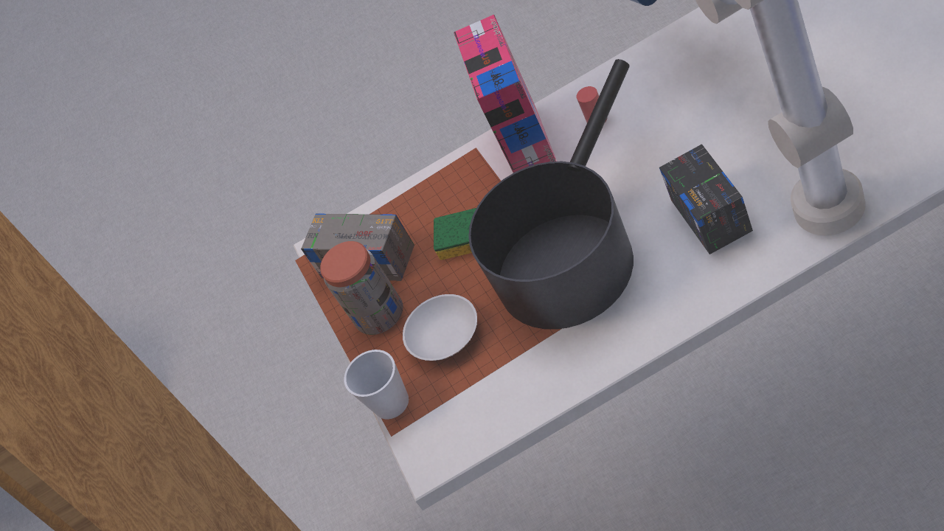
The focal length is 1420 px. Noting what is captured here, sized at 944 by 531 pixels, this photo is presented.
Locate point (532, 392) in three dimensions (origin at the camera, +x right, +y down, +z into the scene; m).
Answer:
(0.078, 0.166, 1.852)

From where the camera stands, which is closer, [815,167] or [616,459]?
[815,167]

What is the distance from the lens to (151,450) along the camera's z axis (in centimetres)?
198.4

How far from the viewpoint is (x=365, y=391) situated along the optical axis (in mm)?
1907

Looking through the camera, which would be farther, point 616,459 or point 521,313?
point 616,459

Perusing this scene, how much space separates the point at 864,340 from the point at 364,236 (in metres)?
1.10

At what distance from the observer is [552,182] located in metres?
1.95

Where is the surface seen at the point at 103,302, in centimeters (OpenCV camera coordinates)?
(-88.6, 8.8, 341.6)

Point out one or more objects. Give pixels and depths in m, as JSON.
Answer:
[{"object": "box", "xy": [504, 94], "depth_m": 1.930}]

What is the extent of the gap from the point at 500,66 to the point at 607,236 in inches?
11.79

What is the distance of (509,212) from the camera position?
6.471 ft

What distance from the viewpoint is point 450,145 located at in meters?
3.33

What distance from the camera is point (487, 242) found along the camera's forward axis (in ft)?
6.40

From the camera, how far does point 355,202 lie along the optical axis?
10.914 ft

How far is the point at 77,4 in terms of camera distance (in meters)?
4.23

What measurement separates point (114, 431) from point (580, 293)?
637mm

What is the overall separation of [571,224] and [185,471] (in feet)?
2.22

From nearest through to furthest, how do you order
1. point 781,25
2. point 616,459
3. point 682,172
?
point 781,25, point 682,172, point 616,459
